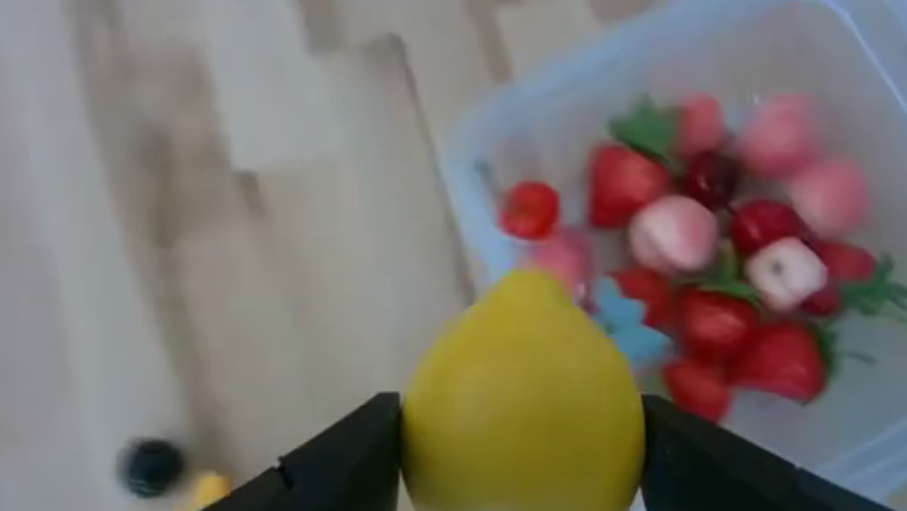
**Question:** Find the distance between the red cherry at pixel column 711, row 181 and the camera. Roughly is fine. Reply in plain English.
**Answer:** The red cherry at pixel column 711, row 181 appears at a camera distance of 23 cm.

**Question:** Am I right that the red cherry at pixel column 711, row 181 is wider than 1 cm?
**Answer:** Yes.

